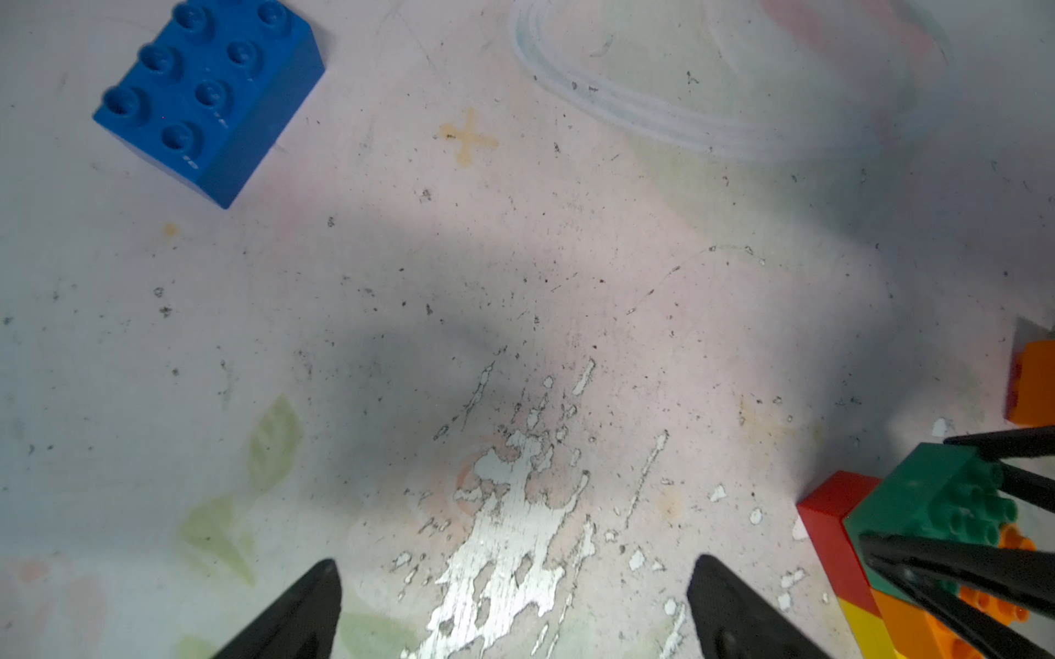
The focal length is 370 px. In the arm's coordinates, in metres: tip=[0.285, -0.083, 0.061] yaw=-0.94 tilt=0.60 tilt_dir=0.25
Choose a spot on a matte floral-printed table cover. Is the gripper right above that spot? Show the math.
Matte floral-printed table cover: at (513, 502)
Spot straight below the gripper: (482, 499)
Gap right in the image ≈ 0.012 m
Gap up in the image ≈ -0.002 m
Image right, in the arm's axes = (cos(yaw), sin(yaw)) = (cos(-0.94), sin(-0.94)) = (0.590, -0.808)
Image up, in the arm's axes = (-sin(yaw), cos(yaw)) = (0.808, 0.590)
Move = gap right × image right + gap up × image up = 0.012 × (0.590, -0.808) + (-0.002) × (0.808, 0.590) = (0.005, -0.011) m
Target = tip + move = (0.285, -0.083) + (0.005, -0.011) = (0.290, -0.094) m
Length of the move = √(0.005² + (-0.011)²) = 0.012 m
Lined up (within 0.02 m)? 0.012 < 0.02, so yes
